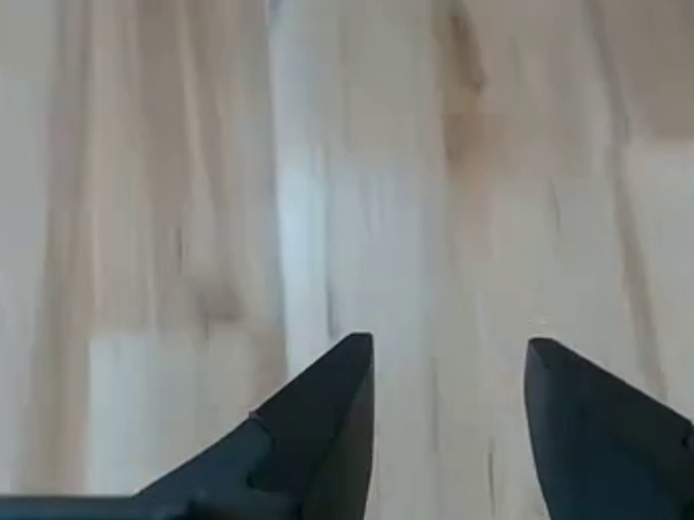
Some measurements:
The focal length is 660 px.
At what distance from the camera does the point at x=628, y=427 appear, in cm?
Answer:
7
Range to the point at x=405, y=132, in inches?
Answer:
7
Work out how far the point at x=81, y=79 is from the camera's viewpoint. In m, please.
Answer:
0.17
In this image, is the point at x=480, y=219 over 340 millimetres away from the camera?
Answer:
no
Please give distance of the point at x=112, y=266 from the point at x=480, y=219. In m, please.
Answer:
0.09
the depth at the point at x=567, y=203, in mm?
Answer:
174
